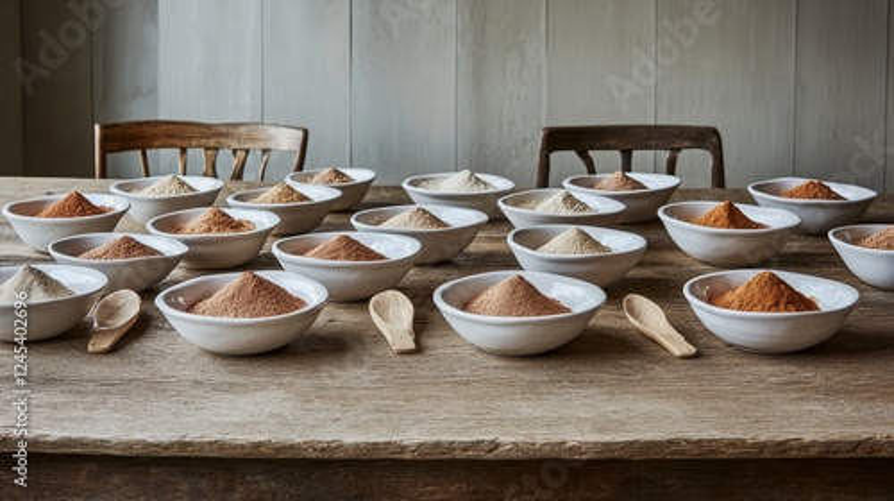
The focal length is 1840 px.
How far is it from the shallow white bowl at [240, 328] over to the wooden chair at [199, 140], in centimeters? 144 centimeters
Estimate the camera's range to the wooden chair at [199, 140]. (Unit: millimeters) 3211 millimeters
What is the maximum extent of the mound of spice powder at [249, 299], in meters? 0.12 meters
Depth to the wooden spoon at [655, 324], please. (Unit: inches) 76 inches
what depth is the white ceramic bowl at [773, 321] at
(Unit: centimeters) 181 centimeters
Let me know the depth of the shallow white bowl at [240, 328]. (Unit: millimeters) 1817 millimeters
